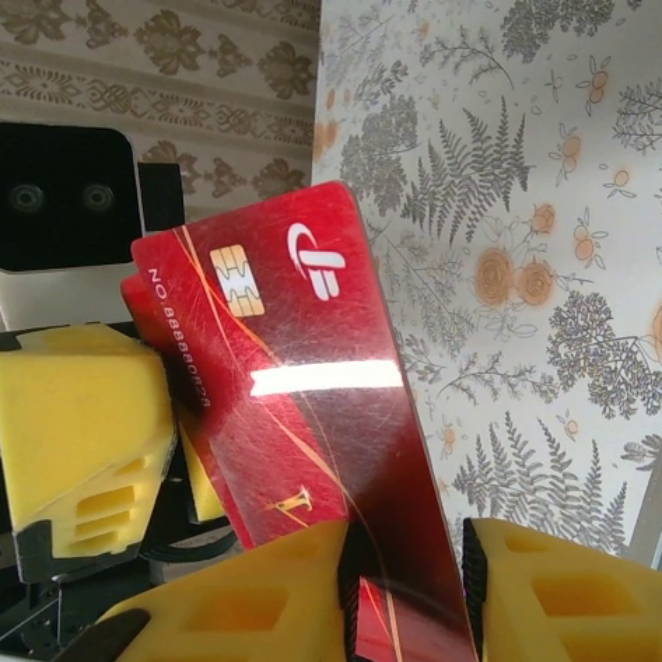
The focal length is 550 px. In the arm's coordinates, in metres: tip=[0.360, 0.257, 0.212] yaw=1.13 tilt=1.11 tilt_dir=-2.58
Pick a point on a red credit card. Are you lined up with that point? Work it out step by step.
Red credit card: at (256, 300)
Spot straight below the gripper: (412, 543)
Error right in the image ≈ -0.003 m
Error up in the image ≈ 0.041 m
Image right, in the arm's axes = (cos(yaw), sin(yaw)) = (cos(1.13), sin(1.13)) = (0.427, 0.904)
Image up, in the arm's axes = (-sin(yaw), cos(yaw)) = (-0.904, 0.427)
Move = error right * image right + error up * image up = -0.003 * (0.427, 0.904) + 0.041 * (-0.904, 0.427) = (-0.038, 0.015) m
Target = tip + move = (0.360, 0.257) + (-0.038, 0.015) = (0.322, 0.272) m
Distance to move = sqrt((-0.038)^2 + 0.015^2) = 0.041 m
Lined up (within 0.02 m)? 0.041 >= 0.02, so no
